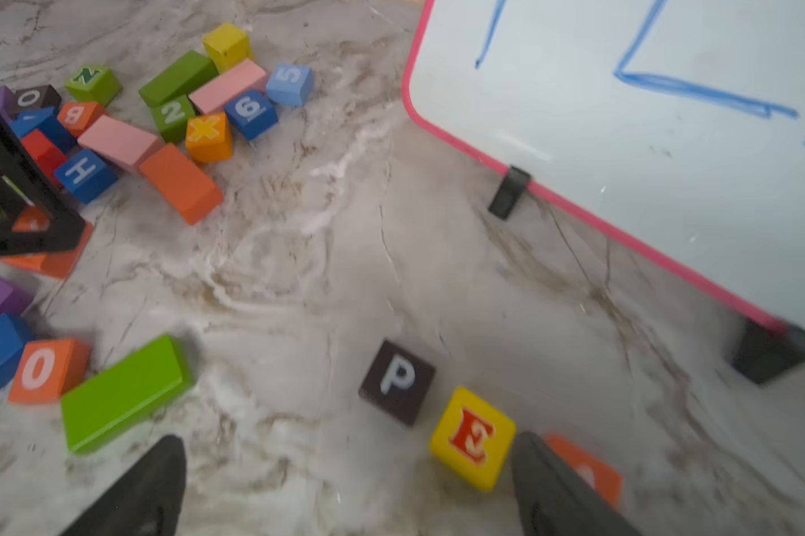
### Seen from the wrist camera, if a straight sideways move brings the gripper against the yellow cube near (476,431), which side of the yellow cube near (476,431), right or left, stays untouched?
right

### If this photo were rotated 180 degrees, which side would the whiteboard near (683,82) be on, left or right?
left

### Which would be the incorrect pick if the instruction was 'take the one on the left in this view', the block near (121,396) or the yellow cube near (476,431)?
the yellow cube

